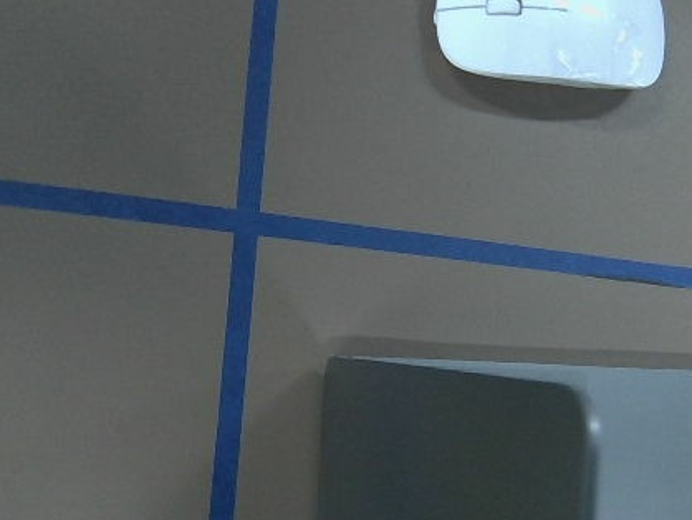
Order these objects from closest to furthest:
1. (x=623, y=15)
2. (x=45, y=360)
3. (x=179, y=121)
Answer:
(x=45, y=360) < (x=179, y=121) < (x=623, y=15)

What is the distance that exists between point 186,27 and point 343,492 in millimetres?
200

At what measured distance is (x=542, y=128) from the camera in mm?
359

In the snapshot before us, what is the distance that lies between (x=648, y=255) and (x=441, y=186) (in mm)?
108

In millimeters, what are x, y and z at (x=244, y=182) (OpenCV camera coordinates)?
(-43, -32, 329)

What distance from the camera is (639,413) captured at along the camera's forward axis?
1.134 ft

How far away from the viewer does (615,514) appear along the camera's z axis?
33.7 centimetres

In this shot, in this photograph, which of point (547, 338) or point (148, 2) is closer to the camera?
point (148, 2)

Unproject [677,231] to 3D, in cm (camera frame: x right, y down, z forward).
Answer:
(16.1, -1.4, 36.8)

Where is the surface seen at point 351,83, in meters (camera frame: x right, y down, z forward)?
(0.003, -0.077, 0.343)

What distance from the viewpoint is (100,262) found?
31.3 cm

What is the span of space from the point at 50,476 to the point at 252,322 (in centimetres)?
9.9

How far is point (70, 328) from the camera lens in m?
0.308

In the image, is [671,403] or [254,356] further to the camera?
[671,403]

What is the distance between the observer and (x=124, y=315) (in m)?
0.313

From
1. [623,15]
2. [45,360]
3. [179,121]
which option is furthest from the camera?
[623,15]

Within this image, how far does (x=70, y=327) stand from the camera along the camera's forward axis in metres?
0.308

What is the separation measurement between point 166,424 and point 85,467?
35mm

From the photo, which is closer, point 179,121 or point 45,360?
point 45,360

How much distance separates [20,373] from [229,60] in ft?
0.500

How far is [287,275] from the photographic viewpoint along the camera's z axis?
32.8 centimetres

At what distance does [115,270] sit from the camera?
0.314m

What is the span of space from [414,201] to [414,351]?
67 mm
